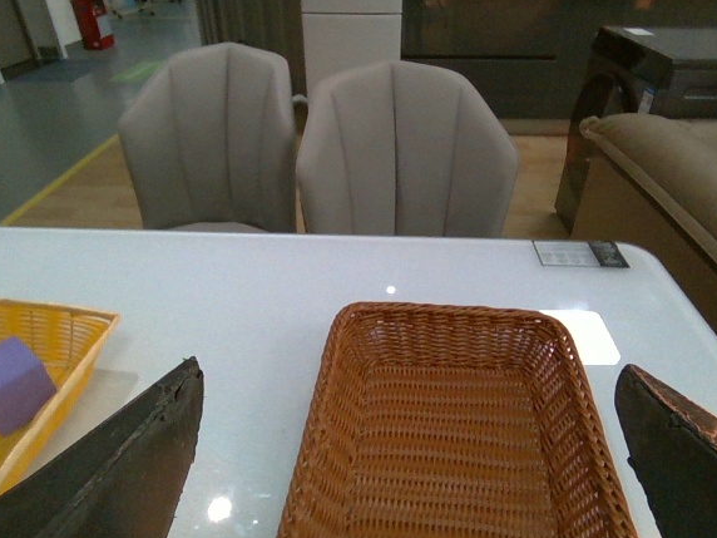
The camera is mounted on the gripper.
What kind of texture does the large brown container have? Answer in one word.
Woven
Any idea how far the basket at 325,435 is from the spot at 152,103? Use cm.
92.7
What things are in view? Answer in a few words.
Brown basket, yellow basket, purple object, white table, two grey chairs
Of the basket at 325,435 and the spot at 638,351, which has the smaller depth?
basket at 325,435
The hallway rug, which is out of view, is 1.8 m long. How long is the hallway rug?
The hallway rug is 1.8 m long.
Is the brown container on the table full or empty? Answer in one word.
Empty
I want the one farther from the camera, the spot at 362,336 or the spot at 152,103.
spot at 152,103
